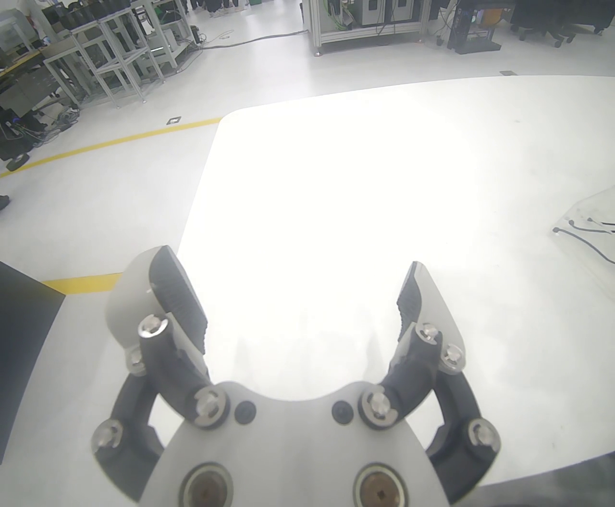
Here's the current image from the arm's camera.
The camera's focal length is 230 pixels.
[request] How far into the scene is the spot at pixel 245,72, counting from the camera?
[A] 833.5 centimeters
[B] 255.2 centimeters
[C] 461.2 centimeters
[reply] B
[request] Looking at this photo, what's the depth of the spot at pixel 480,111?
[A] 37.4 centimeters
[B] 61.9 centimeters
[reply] A
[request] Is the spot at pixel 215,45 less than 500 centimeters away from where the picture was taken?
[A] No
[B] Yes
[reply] B
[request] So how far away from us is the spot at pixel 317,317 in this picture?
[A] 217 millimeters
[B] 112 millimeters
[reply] A
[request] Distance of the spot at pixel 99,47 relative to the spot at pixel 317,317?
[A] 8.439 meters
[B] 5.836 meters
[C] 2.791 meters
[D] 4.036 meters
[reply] D
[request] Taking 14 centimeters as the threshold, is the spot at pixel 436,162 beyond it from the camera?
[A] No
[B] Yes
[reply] B
